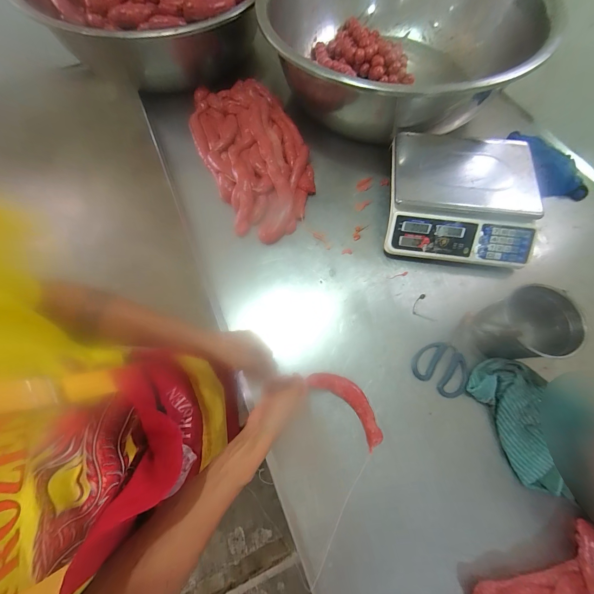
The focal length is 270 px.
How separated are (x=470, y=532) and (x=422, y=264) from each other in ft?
1.71

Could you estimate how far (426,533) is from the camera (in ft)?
1.55

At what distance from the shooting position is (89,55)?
29.06 inches

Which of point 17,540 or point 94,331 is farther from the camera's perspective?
point 94,331

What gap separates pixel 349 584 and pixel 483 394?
0.41m

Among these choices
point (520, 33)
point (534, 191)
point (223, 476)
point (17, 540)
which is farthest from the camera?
point (520, 33)

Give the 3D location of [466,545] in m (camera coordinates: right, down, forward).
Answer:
(0.288, 0.422, 0.455)

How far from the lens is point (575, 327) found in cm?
44.8

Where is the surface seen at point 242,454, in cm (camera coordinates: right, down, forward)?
(-7.8, 22.2, 37.7)

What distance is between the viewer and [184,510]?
0.33m

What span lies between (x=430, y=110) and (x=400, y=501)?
2.807 ft

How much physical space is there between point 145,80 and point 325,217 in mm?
691

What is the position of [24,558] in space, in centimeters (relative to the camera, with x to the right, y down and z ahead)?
(-19.0, 18.2, 18.6)

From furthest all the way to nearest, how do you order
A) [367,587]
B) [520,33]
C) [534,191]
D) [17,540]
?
[520,33]
[534,191]
[367,587]
[17,540]

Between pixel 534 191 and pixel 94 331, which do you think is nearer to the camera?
pixel 94 331

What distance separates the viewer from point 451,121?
2.325ft

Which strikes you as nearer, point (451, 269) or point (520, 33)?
point (451, 269)

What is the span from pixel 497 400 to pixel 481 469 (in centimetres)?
13.1

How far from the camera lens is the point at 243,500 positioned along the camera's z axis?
1.15 m

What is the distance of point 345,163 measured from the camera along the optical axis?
0.80 m

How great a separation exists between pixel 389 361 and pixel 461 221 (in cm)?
35.6

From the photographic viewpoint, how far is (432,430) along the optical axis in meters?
0.52

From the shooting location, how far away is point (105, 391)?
0.880 feet
